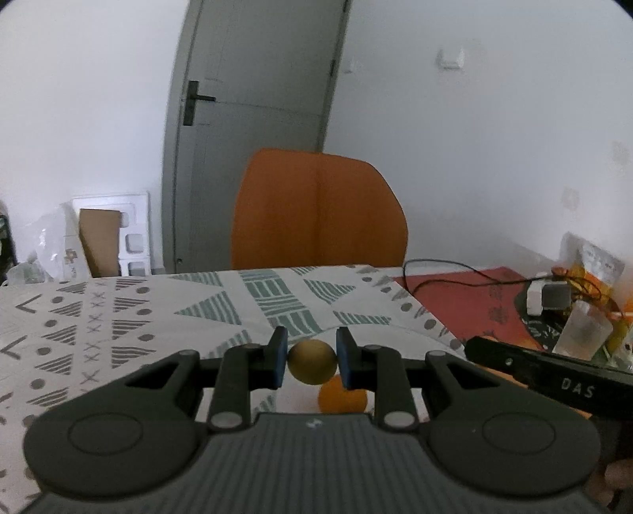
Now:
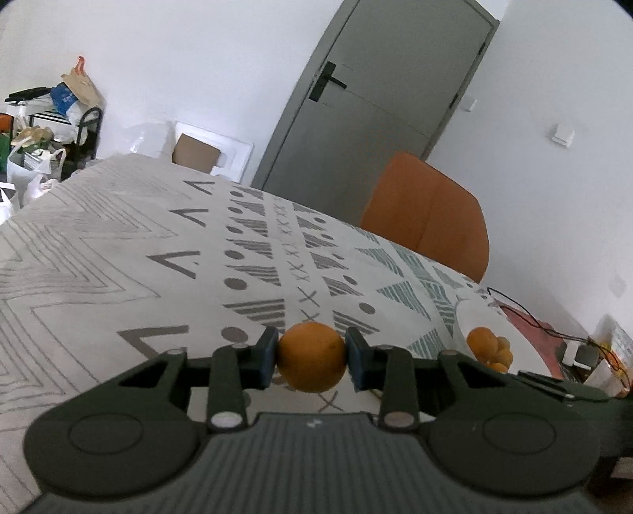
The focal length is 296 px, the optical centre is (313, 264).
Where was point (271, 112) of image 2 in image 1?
[153, 154]
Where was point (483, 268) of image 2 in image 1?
[403, 236]
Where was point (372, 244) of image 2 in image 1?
[209, 292]
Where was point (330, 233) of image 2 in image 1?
[151, 303]
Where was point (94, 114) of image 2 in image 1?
[0, 221]
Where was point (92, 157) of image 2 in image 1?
[14, 263]
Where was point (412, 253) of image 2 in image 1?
[274, 274]
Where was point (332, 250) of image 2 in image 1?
[143, 331]
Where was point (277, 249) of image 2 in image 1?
[80, 357]
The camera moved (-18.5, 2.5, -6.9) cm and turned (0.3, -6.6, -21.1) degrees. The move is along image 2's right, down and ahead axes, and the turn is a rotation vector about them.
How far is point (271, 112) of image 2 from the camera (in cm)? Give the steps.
In image 1: (153, 154)
Lens distortion: too large to triangulate
Depth by eye: about 138.6 cm
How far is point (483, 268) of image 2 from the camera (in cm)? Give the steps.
In image 1: (403, 236)
Lens distortion: too large to triangulate
Depth by eye: about 79.1 cm
